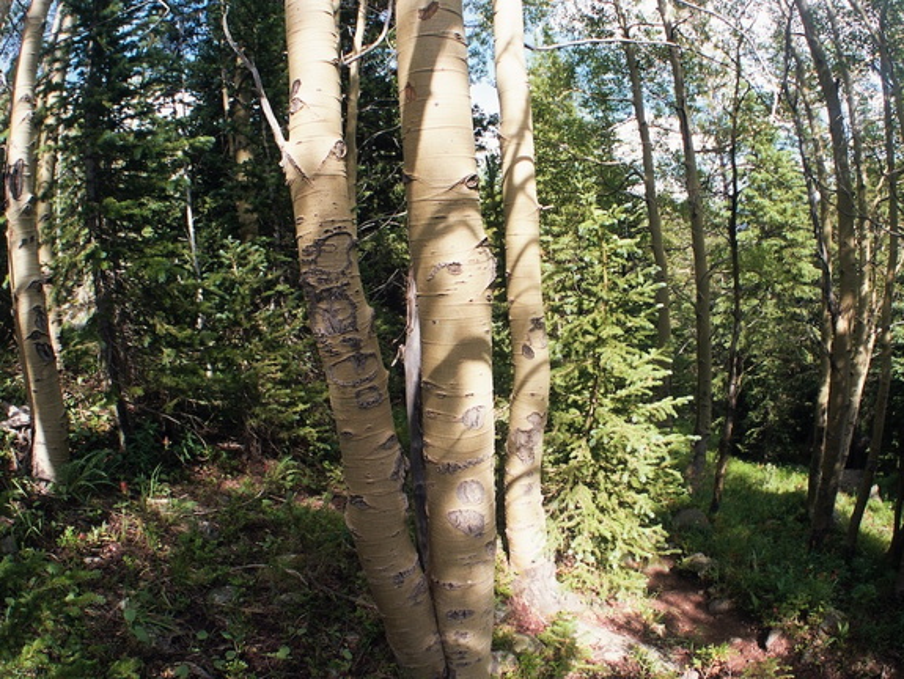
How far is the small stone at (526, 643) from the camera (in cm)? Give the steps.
Edge pixels: (512, 643), (540, 643)
True span: about 21.4 cm
Apparent span = 540 - 512 = 28 px
Focal length: about 570 px
Depth = focal length * true span / apparent span = 570 * 21.4 / 28 = 435.6 cm
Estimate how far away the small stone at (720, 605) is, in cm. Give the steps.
Edge pixels: (707, 607), (733, 604)
True span: about 30.7 cm
Apparent span = sqrt((733 - 707)^2 + (607 - 604)^2) = 26 px
Depth = focal length * true span / apparent span = 570 * 30.7 / 26 = 673.0 cm
